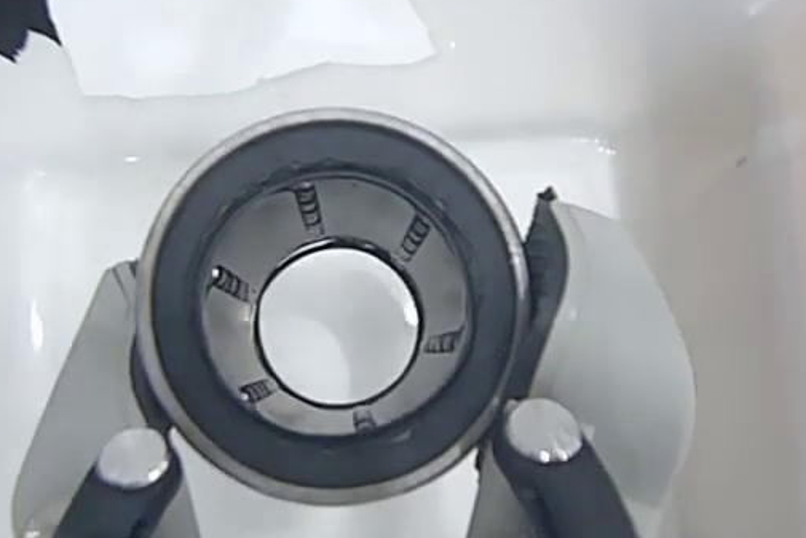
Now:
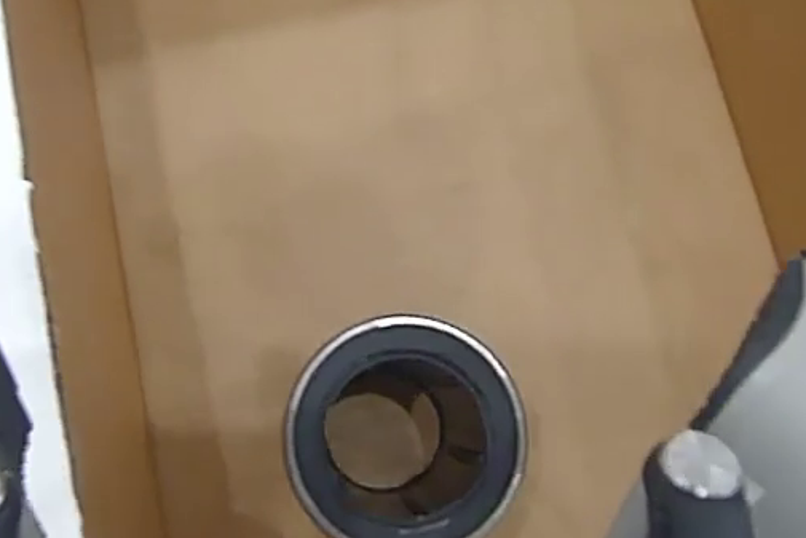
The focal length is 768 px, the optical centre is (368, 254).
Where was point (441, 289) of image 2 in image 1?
out of view
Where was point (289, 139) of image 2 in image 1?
out of view
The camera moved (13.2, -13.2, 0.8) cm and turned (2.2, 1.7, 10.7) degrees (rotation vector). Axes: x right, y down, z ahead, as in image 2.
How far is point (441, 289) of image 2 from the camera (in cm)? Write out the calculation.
Match in image 1: out of view, so can't triangulate
Depth ≈ 23.4 cm
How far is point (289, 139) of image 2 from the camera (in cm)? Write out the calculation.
Match in image 1: out of view, so can't triangulate
Depth ≈ 24.2 cm
